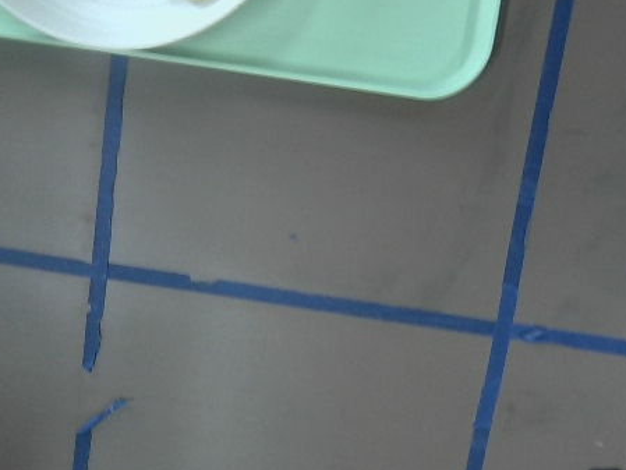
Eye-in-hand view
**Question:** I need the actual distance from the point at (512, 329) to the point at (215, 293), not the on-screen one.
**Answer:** 18.0 centimeters

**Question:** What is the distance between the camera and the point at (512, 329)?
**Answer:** 38.3 centimeters

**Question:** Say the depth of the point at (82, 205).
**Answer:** 38.7 centimeters

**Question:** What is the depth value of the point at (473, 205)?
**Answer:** 37.4 centimeters

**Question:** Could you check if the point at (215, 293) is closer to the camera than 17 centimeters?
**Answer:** Nope

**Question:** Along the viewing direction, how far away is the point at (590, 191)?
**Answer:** 36.9 centimeters

